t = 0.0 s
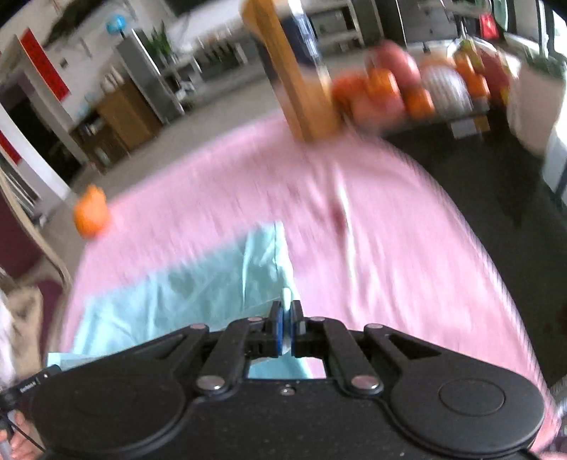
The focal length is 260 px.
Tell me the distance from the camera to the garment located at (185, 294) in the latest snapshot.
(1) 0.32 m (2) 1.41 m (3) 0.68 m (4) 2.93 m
(1)

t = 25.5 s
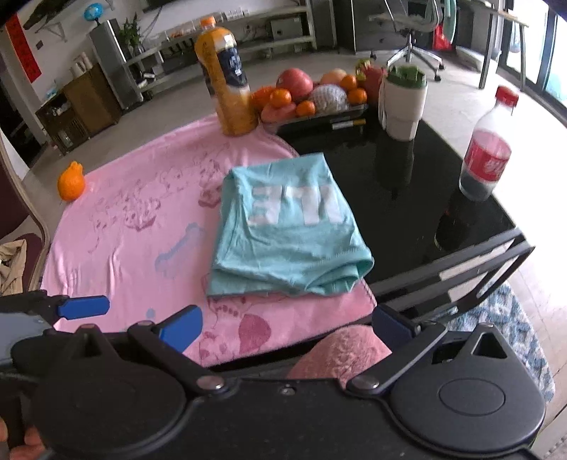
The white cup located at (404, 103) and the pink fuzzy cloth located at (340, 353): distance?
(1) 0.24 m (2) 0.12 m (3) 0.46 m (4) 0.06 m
(3)

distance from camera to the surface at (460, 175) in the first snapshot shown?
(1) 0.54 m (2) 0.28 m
(2)

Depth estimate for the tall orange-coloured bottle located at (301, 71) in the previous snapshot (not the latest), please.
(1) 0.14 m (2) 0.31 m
(2)

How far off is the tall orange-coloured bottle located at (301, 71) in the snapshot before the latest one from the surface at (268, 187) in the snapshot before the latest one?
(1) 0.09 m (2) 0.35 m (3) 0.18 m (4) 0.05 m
(3)

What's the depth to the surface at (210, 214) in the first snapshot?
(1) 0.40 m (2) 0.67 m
(1)

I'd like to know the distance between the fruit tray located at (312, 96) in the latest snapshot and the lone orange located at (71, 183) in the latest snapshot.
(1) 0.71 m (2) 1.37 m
(1)

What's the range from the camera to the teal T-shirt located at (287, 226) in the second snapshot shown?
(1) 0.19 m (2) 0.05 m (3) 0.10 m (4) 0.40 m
(4)

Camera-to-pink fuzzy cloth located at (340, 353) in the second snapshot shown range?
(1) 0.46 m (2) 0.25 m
(2)

